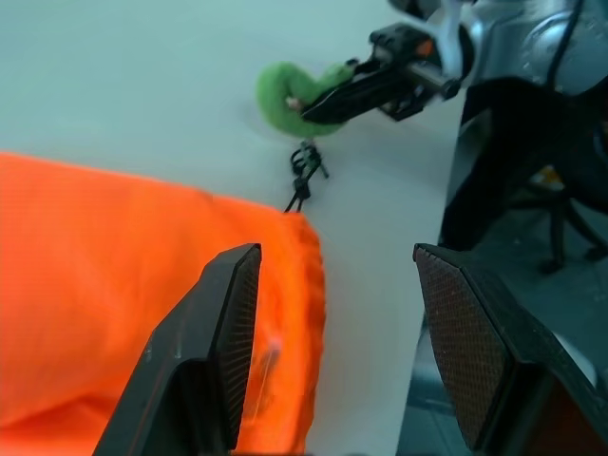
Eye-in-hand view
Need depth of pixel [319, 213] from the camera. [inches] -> 9.9
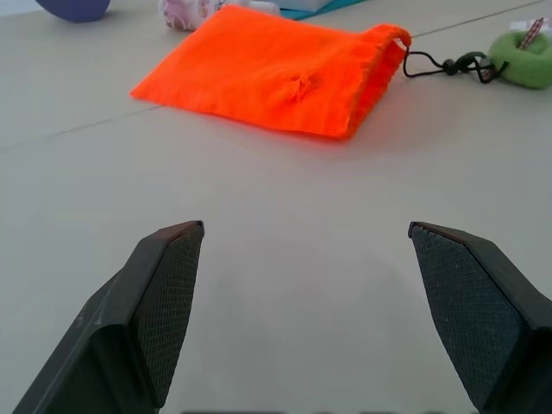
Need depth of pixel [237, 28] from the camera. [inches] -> 11.7
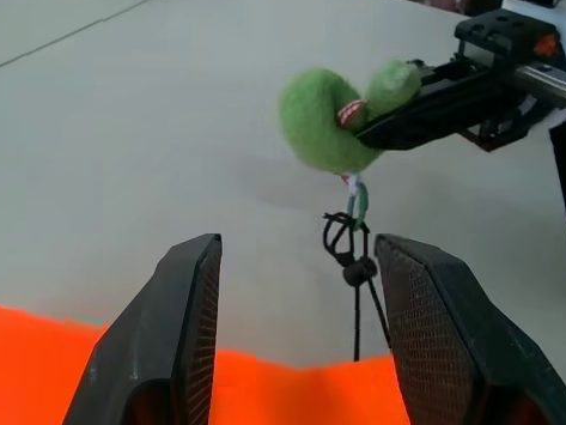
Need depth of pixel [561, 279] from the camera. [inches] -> 10.6
